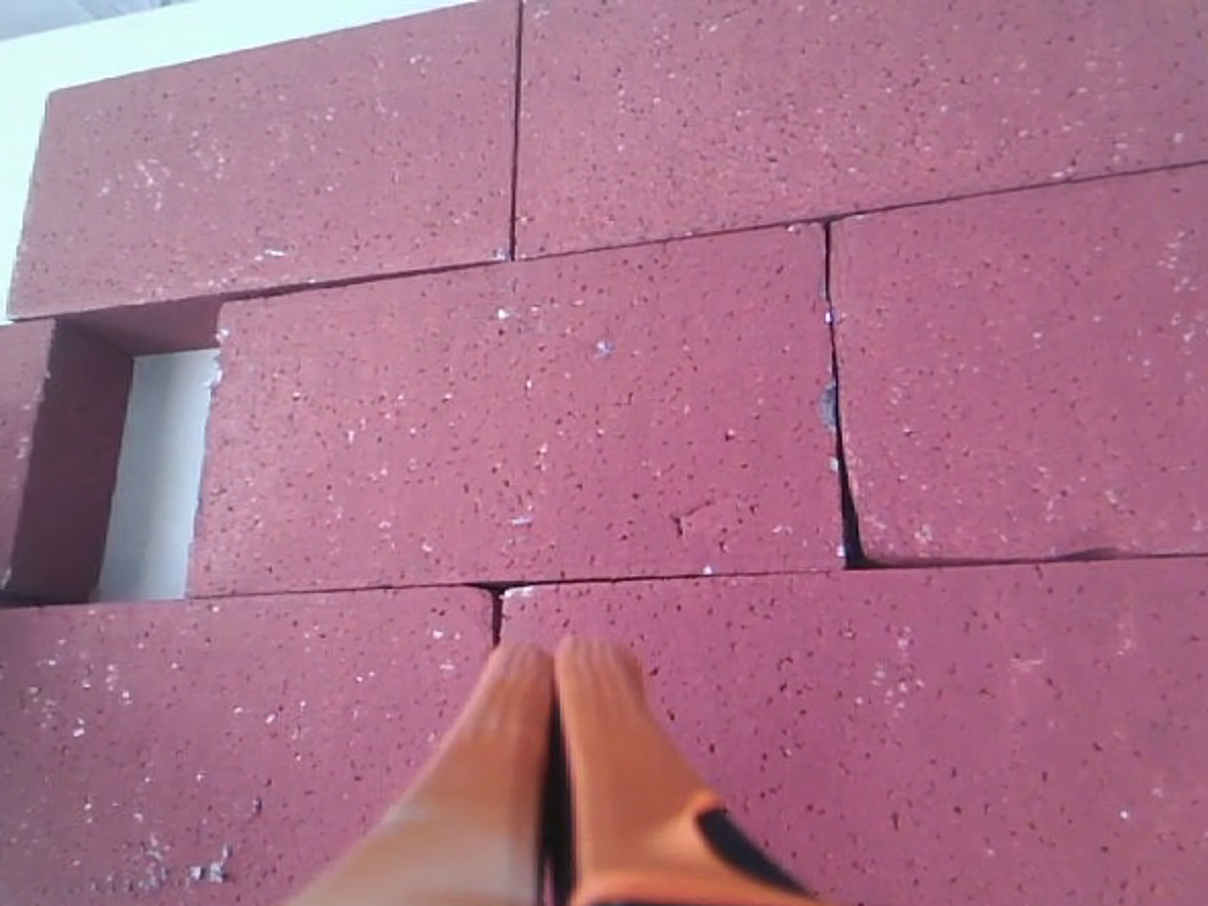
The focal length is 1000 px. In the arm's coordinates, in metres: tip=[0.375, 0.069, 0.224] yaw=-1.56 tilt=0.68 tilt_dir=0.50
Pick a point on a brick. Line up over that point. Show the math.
Brick: at (971, 751)
Where the gripper would land: (782, 703)
Error right in the image ≈ 0.051 m
Error up in the image ≈ -0.012 m
Image right, in the arm's axes = (cos(yaw), sin(yaw)) = (cos(-1.56), sin(-1.56)) = (0.011, -1.000)
Image up, in the arm's axes = (-sin(yaw), cos(yaw)) = (1.000, 0.011)
Move = error right · image right + error up · image up = 0.051 · (0.011, -1.000) + (-0.012) · (1.000, 0.011) = (-0.011, -0.051) m
Target = tip + move = (0.375, 0.069) + (-0.011, -0.051) = (0.364, 0.018) m
Distance to move = √((-0.011)² + (-0.051)²) = 0.052 m
Lined up already (within 0.02 m)? 0.052 ≥ 0.02, so no
